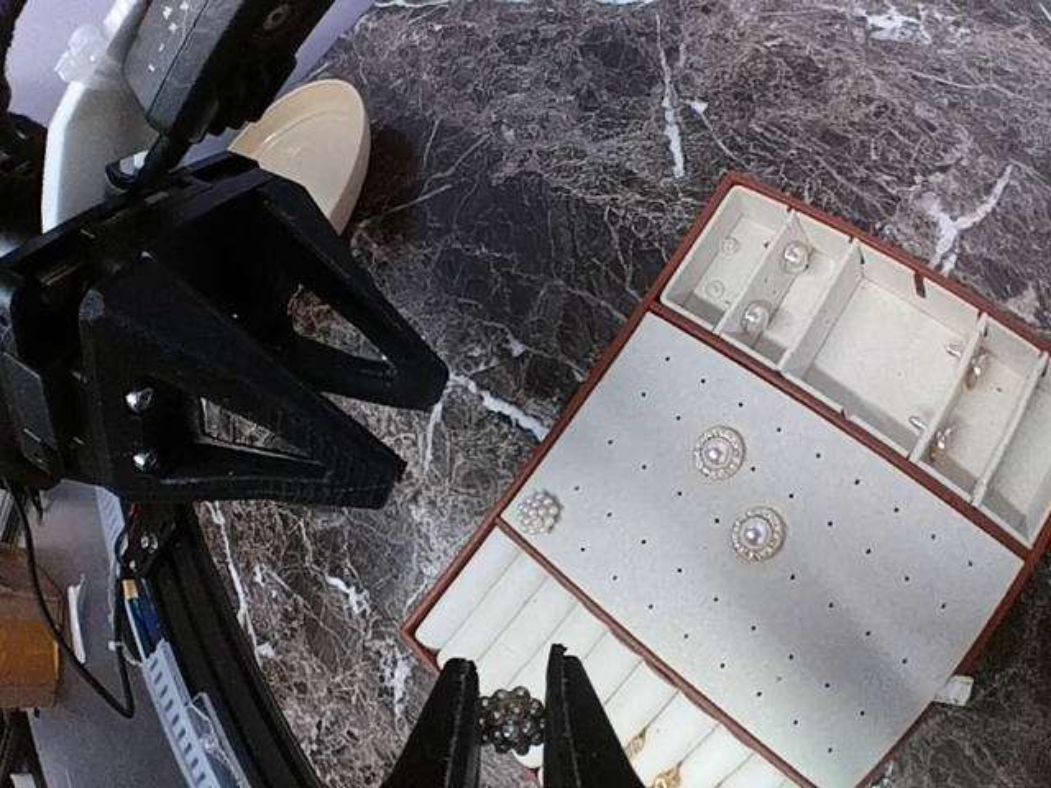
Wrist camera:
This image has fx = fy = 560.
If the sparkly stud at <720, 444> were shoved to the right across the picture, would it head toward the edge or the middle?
the edge
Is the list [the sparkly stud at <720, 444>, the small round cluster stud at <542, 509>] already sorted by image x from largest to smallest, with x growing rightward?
yes
